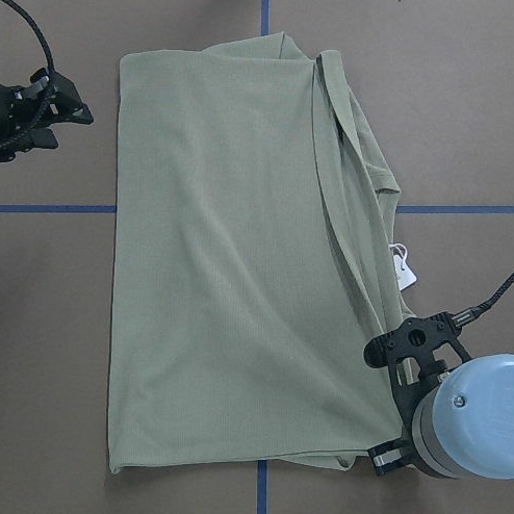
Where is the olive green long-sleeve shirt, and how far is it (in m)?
(256, 201), 0.889 m
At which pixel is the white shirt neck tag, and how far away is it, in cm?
(406, 277), 86.2 cm
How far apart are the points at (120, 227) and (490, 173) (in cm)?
46.9
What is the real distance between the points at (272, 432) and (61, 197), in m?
0.39
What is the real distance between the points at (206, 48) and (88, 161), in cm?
21.2
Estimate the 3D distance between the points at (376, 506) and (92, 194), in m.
0.50
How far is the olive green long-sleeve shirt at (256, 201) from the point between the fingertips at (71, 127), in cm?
23.4
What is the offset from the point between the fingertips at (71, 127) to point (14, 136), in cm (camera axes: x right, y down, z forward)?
-1.6, 3.7, -12.3
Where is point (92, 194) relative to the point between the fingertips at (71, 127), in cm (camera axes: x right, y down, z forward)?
-1.1, 5.3, 12.8
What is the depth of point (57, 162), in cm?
92.2
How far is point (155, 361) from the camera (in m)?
0.82
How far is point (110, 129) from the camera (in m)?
0.94
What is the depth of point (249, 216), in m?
0.88
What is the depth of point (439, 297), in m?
0.86
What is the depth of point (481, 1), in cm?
102.0
